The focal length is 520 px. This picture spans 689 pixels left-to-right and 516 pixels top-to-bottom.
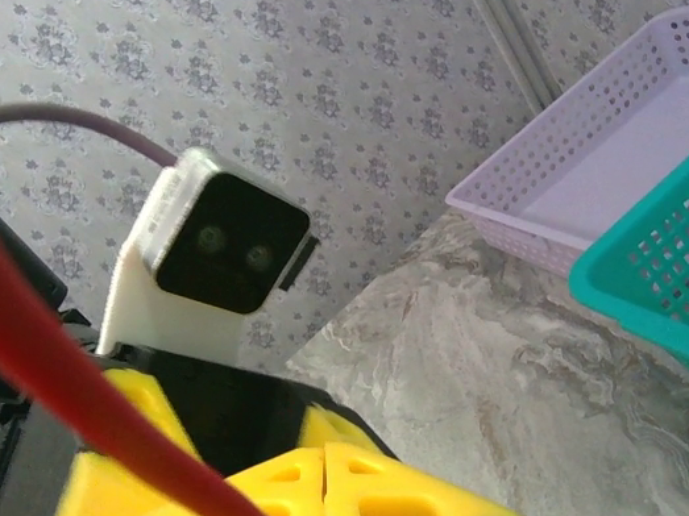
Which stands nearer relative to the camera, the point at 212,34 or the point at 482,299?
the point at 482,299

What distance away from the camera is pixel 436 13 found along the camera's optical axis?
2.506 ft

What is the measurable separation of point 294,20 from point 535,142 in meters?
0.350

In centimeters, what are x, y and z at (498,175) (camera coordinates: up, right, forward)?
(9.5, 17.8, 61.0)

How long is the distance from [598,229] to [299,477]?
1.710 feet

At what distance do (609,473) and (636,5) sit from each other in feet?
1.857

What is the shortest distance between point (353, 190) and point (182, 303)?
0.619 metres

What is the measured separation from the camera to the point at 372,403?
53.7cm

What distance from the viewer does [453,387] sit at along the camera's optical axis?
48.3 cm

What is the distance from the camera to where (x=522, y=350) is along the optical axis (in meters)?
0.467

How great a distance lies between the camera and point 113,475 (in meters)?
0.088

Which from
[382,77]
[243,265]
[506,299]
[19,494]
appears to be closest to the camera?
[19,494]

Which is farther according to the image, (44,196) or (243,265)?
(44,196)

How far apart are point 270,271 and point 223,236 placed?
0.022 meters

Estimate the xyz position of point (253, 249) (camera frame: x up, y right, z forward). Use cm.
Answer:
(0.3, -2.9, 16.4)

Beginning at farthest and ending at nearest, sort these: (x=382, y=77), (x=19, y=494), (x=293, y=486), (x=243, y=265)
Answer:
1. (x=382, y=77)
2. (x=243, y=265)
3. (x=19, y=494)
4. (x=293, y=486)

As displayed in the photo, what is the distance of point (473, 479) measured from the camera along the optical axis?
15.57 inches

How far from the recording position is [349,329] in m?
0.676

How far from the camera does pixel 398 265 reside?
72.7 centimetres

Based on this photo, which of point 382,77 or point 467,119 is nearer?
point 382,77

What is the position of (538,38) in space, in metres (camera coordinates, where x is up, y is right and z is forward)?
(0.330, 0.291, 0.796)

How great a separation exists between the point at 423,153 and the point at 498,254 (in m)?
0.260

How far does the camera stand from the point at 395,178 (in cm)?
79.1
